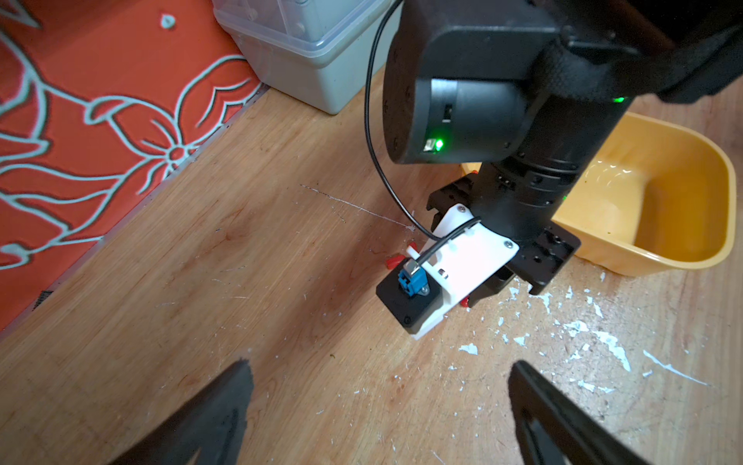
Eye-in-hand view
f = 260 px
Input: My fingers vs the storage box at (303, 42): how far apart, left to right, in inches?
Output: 3.5 to the left
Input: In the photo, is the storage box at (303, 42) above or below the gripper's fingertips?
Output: above
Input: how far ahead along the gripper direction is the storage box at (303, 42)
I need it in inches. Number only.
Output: 12.8
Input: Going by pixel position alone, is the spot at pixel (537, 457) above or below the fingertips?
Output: below
